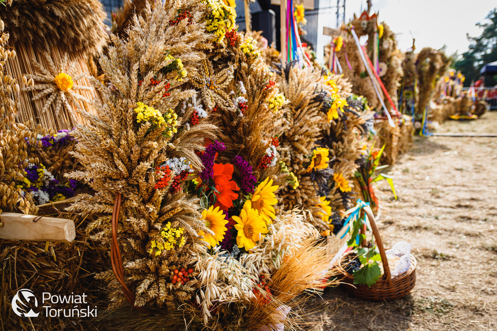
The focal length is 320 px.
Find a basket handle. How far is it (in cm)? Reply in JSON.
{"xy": [378, 243], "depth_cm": 112.7}
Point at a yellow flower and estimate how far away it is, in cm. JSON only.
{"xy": [249, 227], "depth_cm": 95.7}
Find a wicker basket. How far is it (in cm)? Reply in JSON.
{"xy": [384, 283], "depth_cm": 121.9}
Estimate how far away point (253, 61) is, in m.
1.02
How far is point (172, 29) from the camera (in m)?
0.74
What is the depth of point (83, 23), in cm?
100.4
